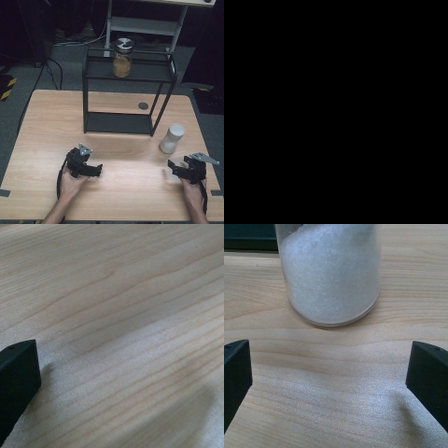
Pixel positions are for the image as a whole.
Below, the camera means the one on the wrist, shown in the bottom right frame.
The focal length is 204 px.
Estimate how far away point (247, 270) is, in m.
0.23
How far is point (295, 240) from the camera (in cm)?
12.3
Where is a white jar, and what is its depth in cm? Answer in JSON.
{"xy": [328, 270], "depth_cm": 12.7}
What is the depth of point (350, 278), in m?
0.13
